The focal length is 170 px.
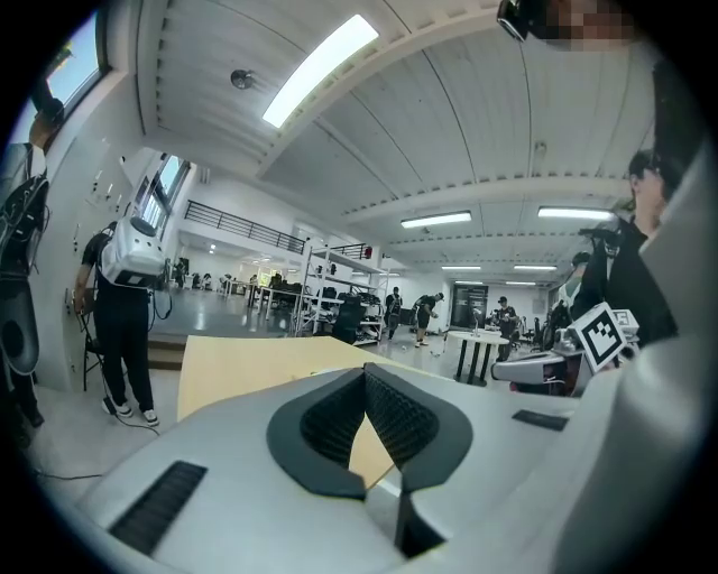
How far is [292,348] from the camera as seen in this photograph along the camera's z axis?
940mm

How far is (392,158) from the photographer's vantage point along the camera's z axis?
180.3 centimetres

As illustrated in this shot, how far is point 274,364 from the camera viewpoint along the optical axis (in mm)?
674

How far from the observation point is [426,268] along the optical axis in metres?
5.188

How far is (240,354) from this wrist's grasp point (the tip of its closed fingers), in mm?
845

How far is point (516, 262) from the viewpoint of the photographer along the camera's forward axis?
161.57 inches

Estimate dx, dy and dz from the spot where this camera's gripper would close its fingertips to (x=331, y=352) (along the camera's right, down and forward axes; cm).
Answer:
(-19.7, 36.2, 90.0)

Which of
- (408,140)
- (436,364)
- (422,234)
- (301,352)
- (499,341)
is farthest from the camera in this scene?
(422,234)

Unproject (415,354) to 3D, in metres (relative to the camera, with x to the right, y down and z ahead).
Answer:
(1.183, 1.513, 3.489)

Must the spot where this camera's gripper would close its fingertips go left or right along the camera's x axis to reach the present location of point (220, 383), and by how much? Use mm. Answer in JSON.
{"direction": "left", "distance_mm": 467}

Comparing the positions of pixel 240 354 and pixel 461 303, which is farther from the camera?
pixel 461 303

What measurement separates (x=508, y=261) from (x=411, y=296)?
11.057 ft

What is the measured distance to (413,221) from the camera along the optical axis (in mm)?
2626

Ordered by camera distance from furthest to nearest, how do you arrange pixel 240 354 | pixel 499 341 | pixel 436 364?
pixel 436 364, pixel 499 341, pixel 240 354

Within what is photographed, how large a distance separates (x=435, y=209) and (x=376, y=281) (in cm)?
245.4

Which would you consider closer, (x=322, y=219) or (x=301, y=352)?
(x=301, y=352)

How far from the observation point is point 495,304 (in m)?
5.159

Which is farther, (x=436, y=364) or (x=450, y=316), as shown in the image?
(x=450, y=316)

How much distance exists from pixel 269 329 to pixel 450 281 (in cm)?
549.9

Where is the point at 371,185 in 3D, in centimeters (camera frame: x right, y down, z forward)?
(15.8, -157.5, 241.9)

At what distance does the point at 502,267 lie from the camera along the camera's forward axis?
14.593 feet

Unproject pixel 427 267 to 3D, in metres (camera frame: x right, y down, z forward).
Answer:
(2.092, -0.597, 5.145)

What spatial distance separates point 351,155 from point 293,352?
226.8 centimetres

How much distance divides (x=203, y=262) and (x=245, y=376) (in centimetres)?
557.8

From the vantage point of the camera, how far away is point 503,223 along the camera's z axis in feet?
8.592

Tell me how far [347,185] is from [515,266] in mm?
5117

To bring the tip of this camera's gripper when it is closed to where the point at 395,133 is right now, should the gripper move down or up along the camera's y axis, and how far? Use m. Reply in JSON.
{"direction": "up", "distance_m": 1.686}
